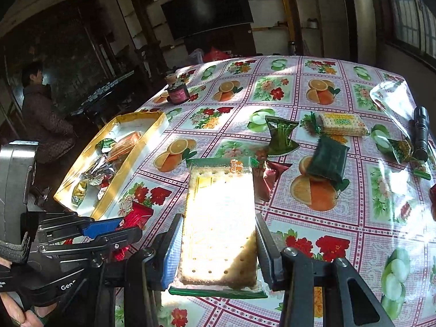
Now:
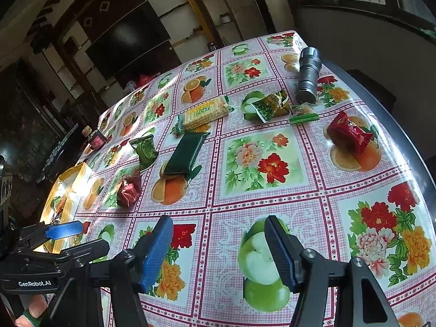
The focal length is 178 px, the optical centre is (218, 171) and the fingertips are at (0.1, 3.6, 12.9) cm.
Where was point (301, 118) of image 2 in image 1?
[420, 173]
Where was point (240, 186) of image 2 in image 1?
[385, 215]
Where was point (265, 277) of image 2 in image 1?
[393, 295]
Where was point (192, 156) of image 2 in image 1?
[341, 166]
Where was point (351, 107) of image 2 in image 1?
out of view
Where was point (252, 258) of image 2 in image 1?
[389, 279]
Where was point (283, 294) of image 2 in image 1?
[398, 308]
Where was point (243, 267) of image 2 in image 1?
[383, 286]
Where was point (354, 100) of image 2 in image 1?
out of view
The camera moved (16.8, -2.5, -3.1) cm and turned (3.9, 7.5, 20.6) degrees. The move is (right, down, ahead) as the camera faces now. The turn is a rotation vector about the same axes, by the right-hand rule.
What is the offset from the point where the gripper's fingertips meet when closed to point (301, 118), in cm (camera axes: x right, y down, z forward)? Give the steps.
Match in image 1: (420, 173)
Lens distortion: too large to triangulate
Depth ~ 20.4 cm
Right of the camera ~ 10.7 cm
Down from the camera ~ -6.8 cm
From the fingertips = (right, down, depth) - fingertips = (10.7, -6.8, 20.4) - (0.1, 3.6, 12.9) = (10.6, -10.4, 7.5) cm
If I closed now, would that point be between the fingertips? no
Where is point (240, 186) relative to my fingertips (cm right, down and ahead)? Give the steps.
Match in image 1: (385, 215)
Lens distortion: too large to triangulate
Depth ~ 19.6 cm
Right of the camera = (x - centre x) * depth / focal length = (240 - 218) * 19.6 / 178 = 2.4 cm
Down from the camera = (y - centre y) * depth / focal length = (186 - 171) * 19.6 / 178 = 1.7 cm
From the fingertips = (right, down, depth) - fingertips = (2.4, 1.7, 19.6) - (0.1, 3.6, 12.9) = (2.3, -1.9, 6.7) cm
If I closed now, would that point be between the fingertips? no
